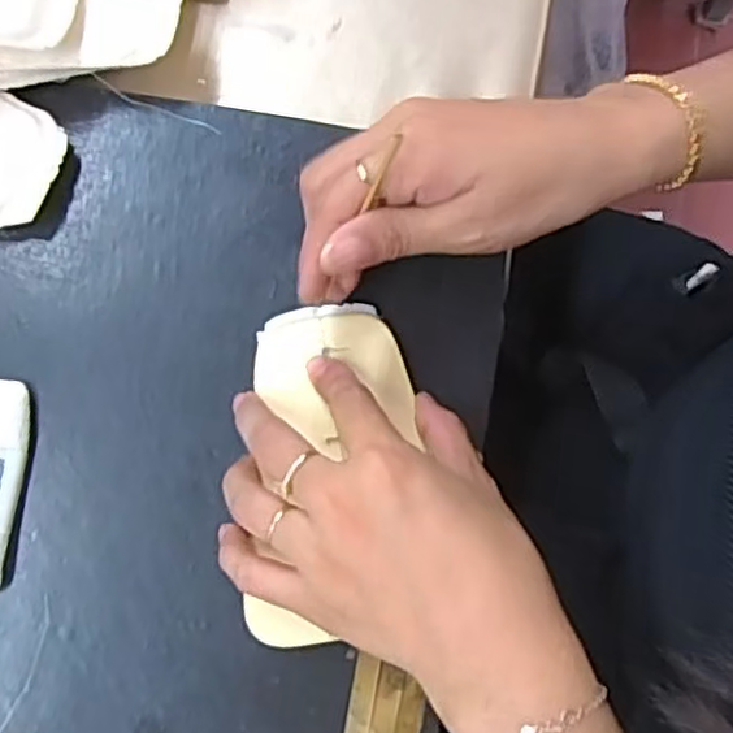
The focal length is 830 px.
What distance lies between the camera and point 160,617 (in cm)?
36.1

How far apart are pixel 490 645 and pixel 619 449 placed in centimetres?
16.2

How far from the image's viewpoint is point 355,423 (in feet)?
1.036

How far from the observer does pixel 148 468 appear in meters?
0.371

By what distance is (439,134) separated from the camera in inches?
11.86

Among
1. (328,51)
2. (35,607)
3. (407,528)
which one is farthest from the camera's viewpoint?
(328,51)

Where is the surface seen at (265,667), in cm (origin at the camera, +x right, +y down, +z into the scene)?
(-4.4, 12.7, 36.3)

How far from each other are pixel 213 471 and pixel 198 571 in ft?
0.142

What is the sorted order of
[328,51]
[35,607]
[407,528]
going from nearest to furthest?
[407,528]
[35,607]
[328,51]

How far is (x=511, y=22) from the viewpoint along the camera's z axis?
430mm

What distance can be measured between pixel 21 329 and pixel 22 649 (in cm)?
13.8

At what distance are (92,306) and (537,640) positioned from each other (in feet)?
0.771

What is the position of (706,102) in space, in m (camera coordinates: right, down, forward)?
(0.133, -0.105, 0.334)

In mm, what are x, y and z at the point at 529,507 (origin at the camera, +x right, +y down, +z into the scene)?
(79, 68, 423)

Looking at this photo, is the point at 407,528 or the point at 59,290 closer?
the point at 407,528

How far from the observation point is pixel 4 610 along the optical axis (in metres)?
0.357

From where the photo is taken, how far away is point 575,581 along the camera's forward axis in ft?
1.314

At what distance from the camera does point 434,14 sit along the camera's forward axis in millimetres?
432

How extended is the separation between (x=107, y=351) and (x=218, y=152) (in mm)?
108

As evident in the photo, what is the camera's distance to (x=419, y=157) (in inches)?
11.79

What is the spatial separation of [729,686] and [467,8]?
0.342m

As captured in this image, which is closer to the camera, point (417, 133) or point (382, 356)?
point (417, 133)

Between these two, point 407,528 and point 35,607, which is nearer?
point 407,528
